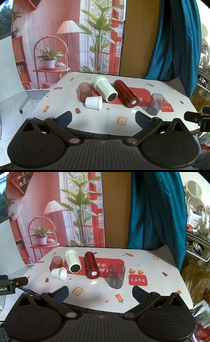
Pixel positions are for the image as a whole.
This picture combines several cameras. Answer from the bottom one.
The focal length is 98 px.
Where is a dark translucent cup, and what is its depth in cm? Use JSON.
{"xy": [116, 276], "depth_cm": 37.0}
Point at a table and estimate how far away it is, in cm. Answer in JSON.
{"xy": [157, 283], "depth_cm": 41.4}
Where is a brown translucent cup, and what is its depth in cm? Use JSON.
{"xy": [56, 262], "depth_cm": 52.2}
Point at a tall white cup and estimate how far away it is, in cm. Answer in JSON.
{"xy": [72, 262], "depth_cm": 48.6}
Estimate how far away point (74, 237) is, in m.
0.958
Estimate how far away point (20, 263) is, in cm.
136.5
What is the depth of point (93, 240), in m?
0.963
